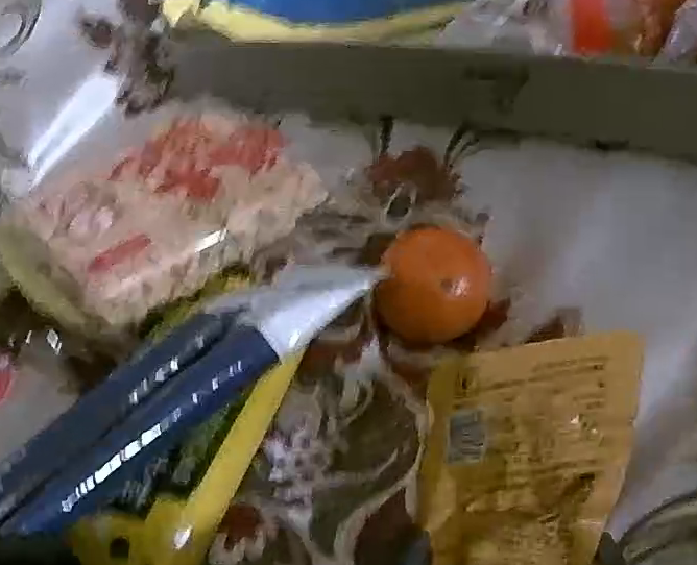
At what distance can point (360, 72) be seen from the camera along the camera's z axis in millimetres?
286

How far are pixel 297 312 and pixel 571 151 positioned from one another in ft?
0.387

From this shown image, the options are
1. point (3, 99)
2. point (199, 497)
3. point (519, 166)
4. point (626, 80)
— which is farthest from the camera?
point (3, 99)

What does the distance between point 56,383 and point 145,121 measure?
0.155 metres

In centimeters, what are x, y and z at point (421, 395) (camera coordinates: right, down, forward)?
(2.0, 3.1, 21.1)

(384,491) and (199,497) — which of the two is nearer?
(199,497)

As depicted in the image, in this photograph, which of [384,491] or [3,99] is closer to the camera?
[384,491]

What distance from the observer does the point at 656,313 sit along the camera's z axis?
202 millimetres

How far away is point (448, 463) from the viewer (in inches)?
5.83

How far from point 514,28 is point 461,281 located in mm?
102

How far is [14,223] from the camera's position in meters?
0.249

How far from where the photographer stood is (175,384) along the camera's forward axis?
0.595ft

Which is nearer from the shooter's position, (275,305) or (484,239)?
(275,305)

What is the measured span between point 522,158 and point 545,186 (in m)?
0.017

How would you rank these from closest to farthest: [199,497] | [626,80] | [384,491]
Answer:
1. [199,497]
2. [384,491]
3. [626,80]

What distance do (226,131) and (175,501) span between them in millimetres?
149

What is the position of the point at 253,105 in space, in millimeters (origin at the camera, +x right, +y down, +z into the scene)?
(-42, -76, 329)

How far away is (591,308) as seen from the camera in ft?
0.692

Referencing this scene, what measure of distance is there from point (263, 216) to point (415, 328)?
0.063 metres

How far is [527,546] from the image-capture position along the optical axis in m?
0.125

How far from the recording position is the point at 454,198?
0.260m

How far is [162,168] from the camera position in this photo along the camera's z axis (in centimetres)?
26.2

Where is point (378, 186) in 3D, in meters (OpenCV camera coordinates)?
(0.010, -0.034, 0.275)
